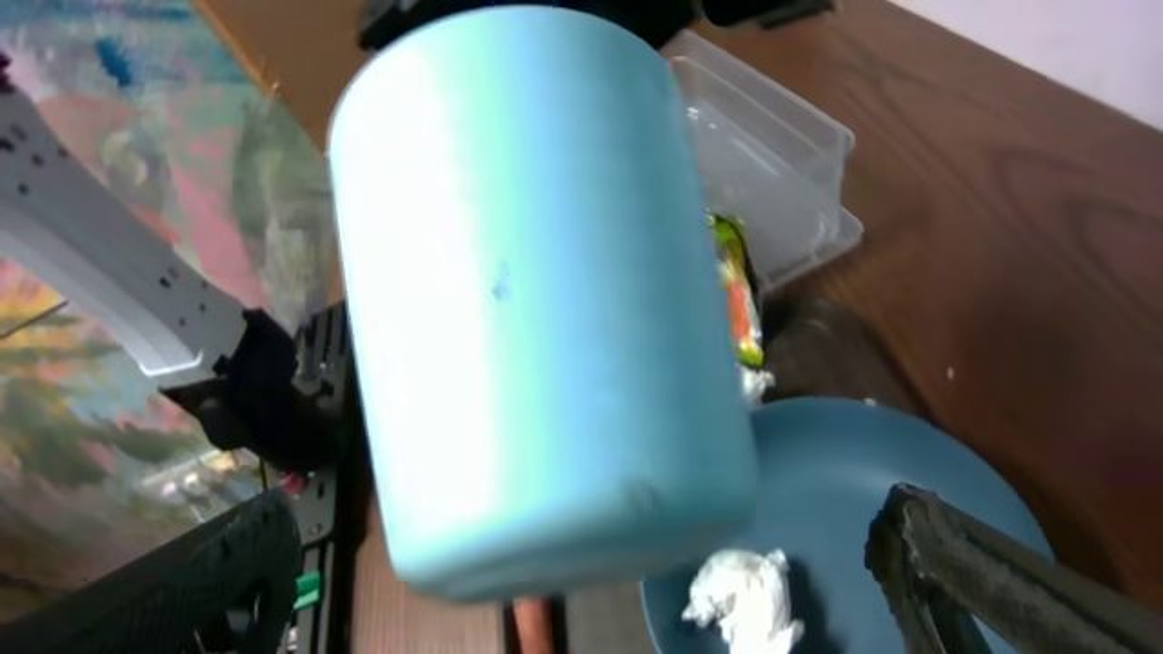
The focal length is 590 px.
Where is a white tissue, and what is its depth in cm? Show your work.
Position in the image: (740, 598)
Edge pixels: (691, 601), (789, 601)
Apparent size = 789 - 691 = 98 px
Physical size: about 5.4 cm
Distance = focal length * physical size / apparent size = 590 * 5.4 / 98 = 32.5 cm
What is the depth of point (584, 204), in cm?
9.2
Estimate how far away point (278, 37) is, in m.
0.813
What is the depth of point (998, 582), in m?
0.067
